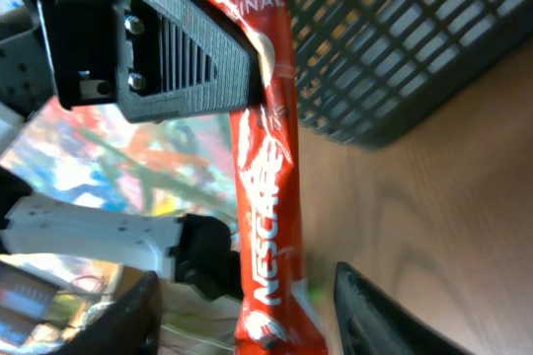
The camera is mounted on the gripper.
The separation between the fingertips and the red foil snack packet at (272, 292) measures 1.0 cm.
